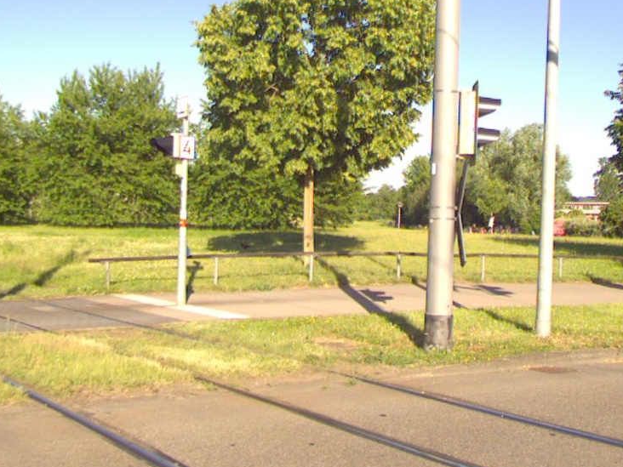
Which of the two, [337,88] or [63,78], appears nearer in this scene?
[337,88]

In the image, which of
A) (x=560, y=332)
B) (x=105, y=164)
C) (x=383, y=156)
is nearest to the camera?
(x=560, y=332)

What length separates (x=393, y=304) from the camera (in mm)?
15179

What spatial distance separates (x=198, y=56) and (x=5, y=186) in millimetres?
34195

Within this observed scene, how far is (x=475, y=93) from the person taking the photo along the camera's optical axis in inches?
407

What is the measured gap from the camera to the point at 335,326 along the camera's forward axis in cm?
1189

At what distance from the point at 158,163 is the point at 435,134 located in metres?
39.7

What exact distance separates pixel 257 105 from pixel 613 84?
12.4 m

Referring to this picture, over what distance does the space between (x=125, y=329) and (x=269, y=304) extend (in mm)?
3585

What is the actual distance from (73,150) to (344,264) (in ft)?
107

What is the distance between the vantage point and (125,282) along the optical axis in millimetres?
16872

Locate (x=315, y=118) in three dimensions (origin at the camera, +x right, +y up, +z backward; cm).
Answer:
(7, 253, -1935)

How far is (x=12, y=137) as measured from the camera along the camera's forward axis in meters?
50.9

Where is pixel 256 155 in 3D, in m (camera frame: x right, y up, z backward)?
(-1.38, 1.88, -20.90)

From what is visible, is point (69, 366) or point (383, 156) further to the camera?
point (383, 156)

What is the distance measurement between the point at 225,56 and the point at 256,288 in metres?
5.40

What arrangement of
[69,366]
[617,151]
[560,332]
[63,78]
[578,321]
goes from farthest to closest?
1. [63,78]
2. [617,151]
3. [578,321]
4. [560,332]
5. [69,366]

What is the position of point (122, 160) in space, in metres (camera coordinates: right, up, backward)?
(-10.72, 4.00, -47.35)

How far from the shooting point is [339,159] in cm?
2294

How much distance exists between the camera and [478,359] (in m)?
9.45

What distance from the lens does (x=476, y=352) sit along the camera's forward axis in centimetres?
988

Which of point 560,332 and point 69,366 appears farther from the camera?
point 560,332

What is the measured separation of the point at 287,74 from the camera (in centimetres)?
2142
